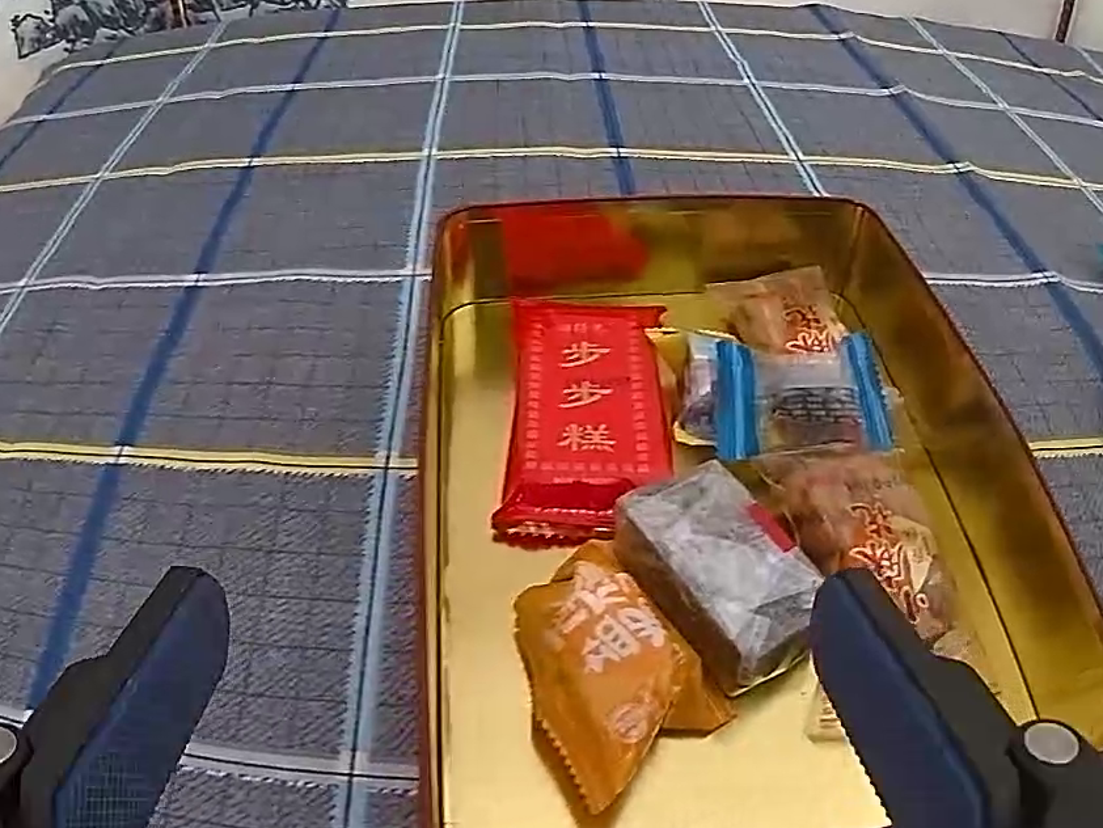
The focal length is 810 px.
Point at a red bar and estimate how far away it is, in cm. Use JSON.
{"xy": [578, 408], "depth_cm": 27.3}
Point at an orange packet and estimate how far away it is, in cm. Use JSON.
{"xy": [604, 671], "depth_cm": 17.9}
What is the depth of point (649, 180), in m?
0.412
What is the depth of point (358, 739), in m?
0.202
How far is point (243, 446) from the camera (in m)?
0.281
